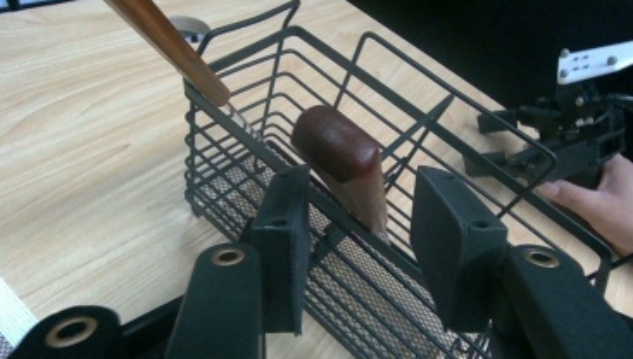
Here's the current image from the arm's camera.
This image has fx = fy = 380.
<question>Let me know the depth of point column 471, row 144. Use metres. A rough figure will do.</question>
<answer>About 0.42 metres.</answer>
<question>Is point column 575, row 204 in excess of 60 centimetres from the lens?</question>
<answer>No</answer>
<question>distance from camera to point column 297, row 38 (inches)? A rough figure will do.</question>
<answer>I'd say 18 inches.</answer>
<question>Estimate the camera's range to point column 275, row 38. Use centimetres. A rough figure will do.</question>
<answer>Roughly 21 centimetres from the viewpoint.</answer>
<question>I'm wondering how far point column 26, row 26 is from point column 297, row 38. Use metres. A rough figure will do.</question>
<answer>Close to 0.26 metres.</answer>
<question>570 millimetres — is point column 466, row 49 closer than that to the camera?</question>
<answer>No</answer>
